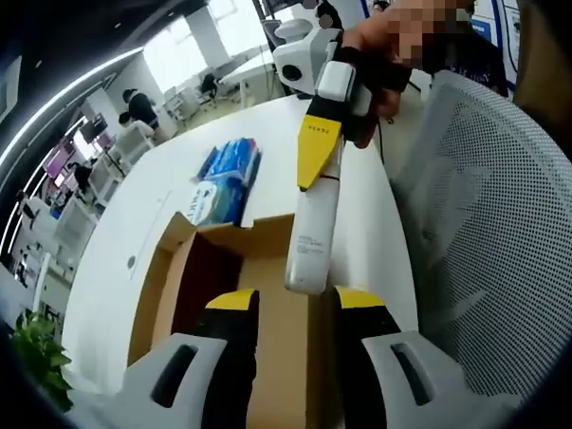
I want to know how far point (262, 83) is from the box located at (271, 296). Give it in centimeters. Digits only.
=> 286.8
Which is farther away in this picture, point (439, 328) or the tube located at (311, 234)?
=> point (439, 328)
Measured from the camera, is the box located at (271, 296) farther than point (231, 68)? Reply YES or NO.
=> NO
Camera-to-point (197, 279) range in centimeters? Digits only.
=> 23.9
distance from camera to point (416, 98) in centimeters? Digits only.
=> 184.5
